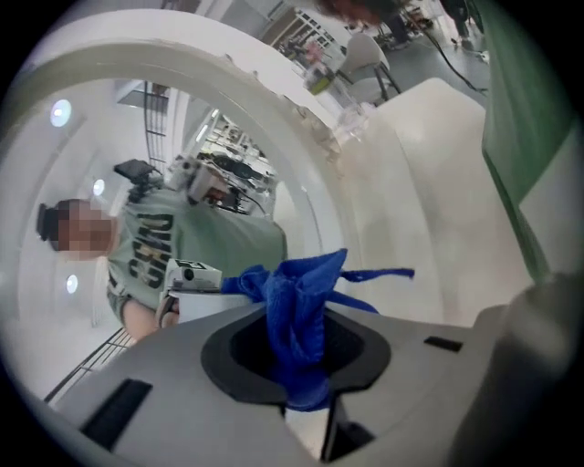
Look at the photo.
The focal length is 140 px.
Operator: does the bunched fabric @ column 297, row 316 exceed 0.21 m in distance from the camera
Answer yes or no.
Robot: No
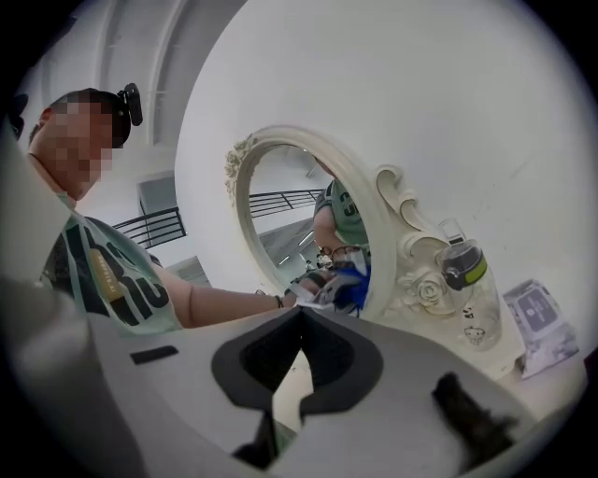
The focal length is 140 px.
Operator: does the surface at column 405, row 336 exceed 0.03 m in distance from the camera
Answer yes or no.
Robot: Yes
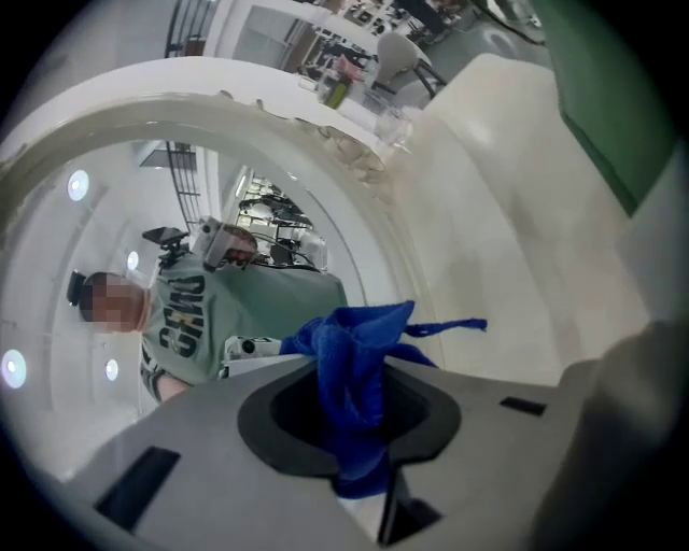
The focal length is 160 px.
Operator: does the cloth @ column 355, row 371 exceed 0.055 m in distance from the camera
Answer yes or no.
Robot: Yes
